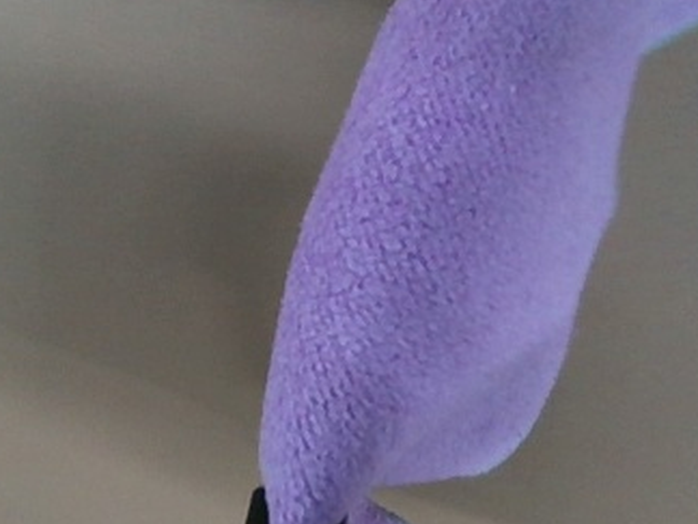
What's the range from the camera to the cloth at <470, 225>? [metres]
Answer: 0.138 m
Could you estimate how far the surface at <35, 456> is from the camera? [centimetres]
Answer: 35.8 cm
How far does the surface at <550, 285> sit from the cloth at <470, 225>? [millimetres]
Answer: 25 mm
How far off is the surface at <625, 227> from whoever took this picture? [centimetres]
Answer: 23.3 cm
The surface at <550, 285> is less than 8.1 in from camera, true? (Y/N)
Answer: Y
